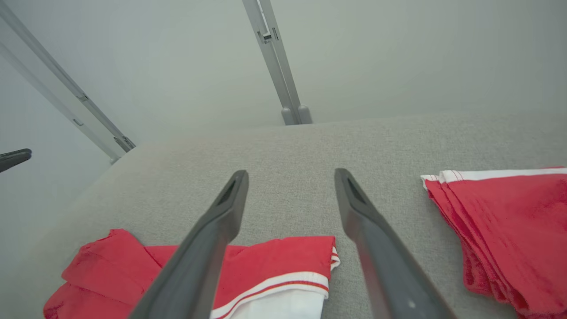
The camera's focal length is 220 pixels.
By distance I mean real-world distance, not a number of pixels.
How far are the point at (x=516, y=141) and the point at (x=255, y=253) from each other?
about 381mm
Which of the point at (x=361, y=149) and the point at (x=121, y=73) is at the front, depth-wise?
the point at (x=361, y=149)
Next: the point at (x=462, y=224) or the point at (x=516, y=141), which is closer to the camera?
the point at (x=462, y=224)
Q: distance between the point at (x=93, y=117) and the point at (x=121, y=73)?
about 409mm
The point at (x=93, y=117) vs the point at (x=255, y=253), which is nearer the lens?
the point at (x=255, y=253)
